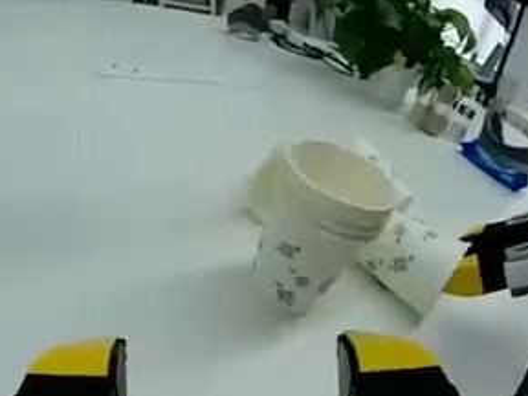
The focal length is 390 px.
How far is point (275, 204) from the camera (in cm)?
23.3
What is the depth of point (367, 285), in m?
0.30
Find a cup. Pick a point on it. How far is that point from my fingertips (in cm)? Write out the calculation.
Where the fingertips would meet: at (219, 309), depth: about 12.4 cm
Cup: at (334, 204), depth: about 19.9 cm
Ahead = object depth - fingertip depth = 19.9 - 12.4 = 7.5 cm
Right of the fingertips: about 5.9 cm
Down from the fingertips: about -2.7 cm
Total distance = sqrt(ahead^2 + right^2 + down^2) = sqrt(7.5^2 + 5.9^2 + (-2.7)^2) = 9.9 cm
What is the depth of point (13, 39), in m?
0.55
